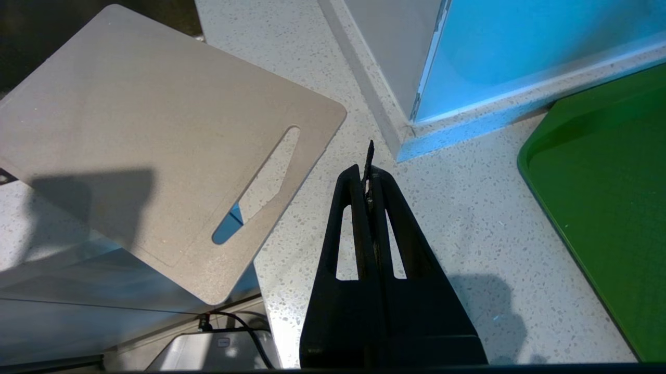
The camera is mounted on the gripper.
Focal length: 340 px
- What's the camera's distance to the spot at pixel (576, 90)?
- 34.4 cm.
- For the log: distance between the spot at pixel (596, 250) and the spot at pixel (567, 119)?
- 13.5 cm.
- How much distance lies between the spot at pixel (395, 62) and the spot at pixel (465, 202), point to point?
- 16.0 cm.
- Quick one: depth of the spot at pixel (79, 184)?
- 37.3 cm.
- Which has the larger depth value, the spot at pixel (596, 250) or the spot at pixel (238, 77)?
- The spot at pixel (238, 77).
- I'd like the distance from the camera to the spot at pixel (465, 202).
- 34.8 cm.
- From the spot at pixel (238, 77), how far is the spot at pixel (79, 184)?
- 22.0 cm.
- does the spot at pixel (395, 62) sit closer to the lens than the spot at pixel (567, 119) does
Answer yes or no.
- Yes.
